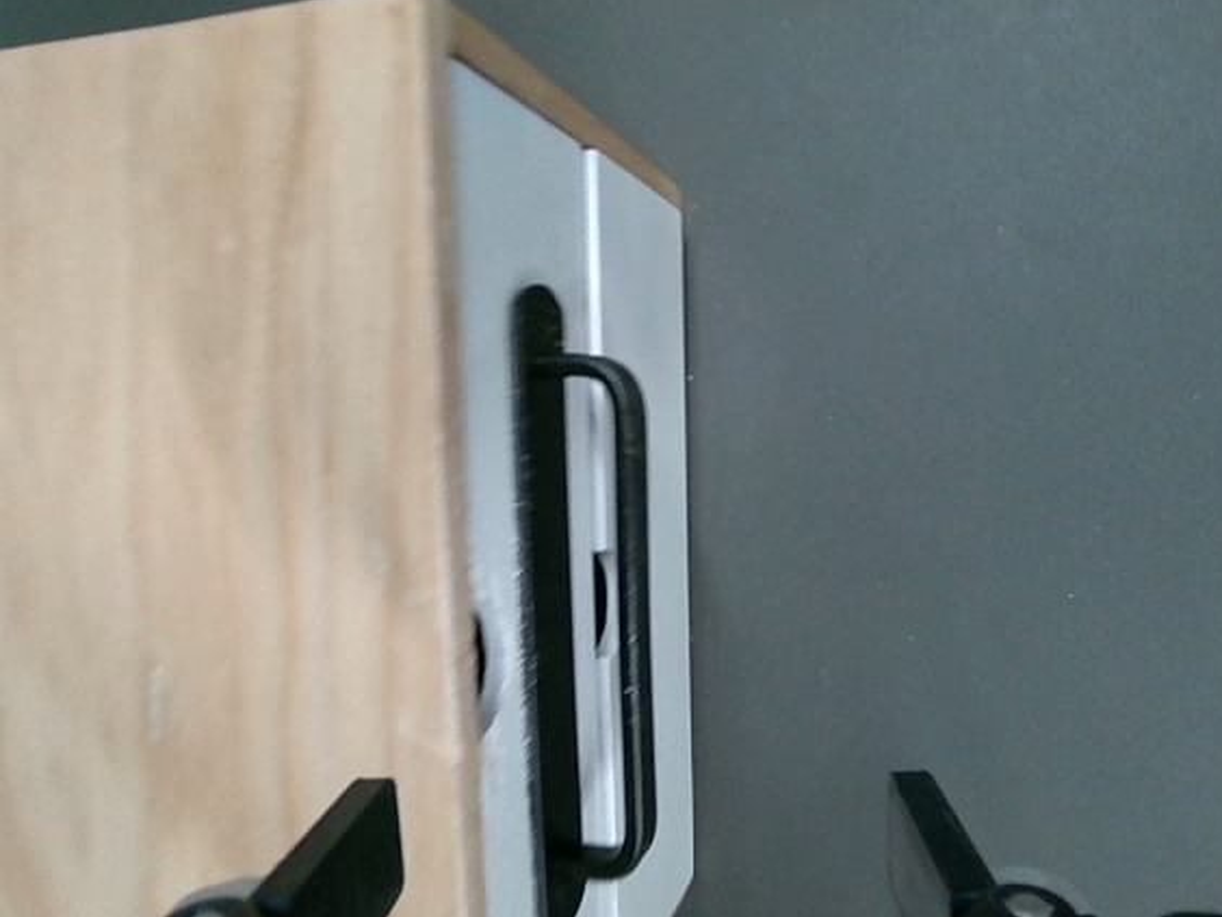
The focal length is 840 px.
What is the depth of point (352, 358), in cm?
21.1
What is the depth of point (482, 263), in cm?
22.5
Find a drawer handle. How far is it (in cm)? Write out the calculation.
Location: (575, 861)
Edges: (580, 355), (596, 879)
Apparent size = √((596 − 580)² + (879 − 355)²) = 524 px
True size ≈ 16.6 cm
Distance = focal length × true size / apparent size = 840 × 16.6 / 524 = 26.6 cm
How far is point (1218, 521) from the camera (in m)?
0.350
